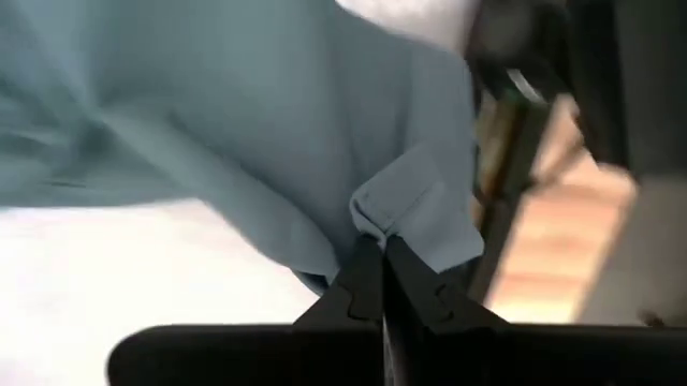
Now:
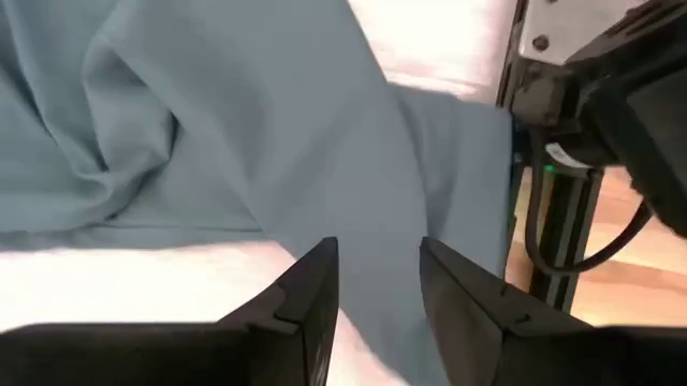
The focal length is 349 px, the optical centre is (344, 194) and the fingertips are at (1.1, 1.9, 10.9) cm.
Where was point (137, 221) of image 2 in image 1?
[96, 175]
